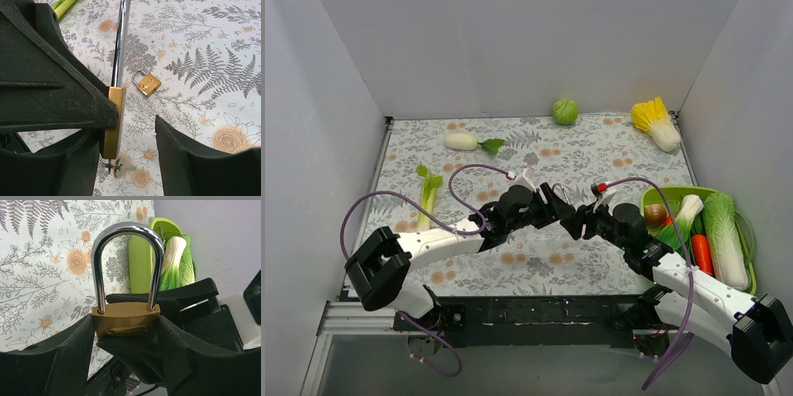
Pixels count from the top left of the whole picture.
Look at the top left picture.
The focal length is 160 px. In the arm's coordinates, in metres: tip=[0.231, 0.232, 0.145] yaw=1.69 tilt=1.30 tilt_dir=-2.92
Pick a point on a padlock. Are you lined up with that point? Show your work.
Padlock: at (112, 143)
Where the gripper would land, going straight down: (129, 120)
Gap right in the image ≈ 0.006 m, after correcting for the viewing angle (in raw pixels, the point is left of the landing spot)
Gap up in the image ≈ -0.027 m
Image right, in the arm's axes = (cos(yaw), sin(yaw)) = (cos(1.69), sin(1.69)) = (-0.119, 0.993)
Image up, in the arm's axes = (-sin(yaw), cos(yaw)) = (-0.993, -0.119)
Move = gap right × image right + gap up × image up = 0.006 × (-0.119, 0.993) + (-0.027) × (-0.993, -0.119) = (0.026, 0.009) m
Target = tip + move = (0.231, 0.232) + (0.026, 0.009) = (0.257, 0.241) m
Distance to move = √(0.026² + 0.009²) = 0.028 m
Lined up (within 0.02 m)? 0.028 ≥ 0.02, so no
